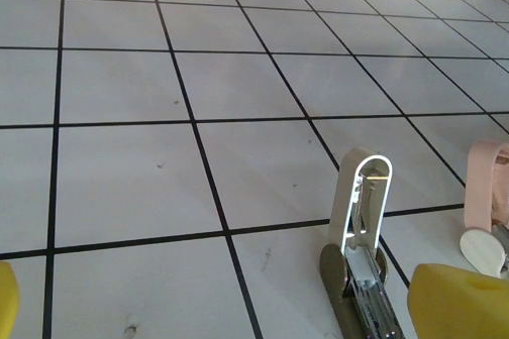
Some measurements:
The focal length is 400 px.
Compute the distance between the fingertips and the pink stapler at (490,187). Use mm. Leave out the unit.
220

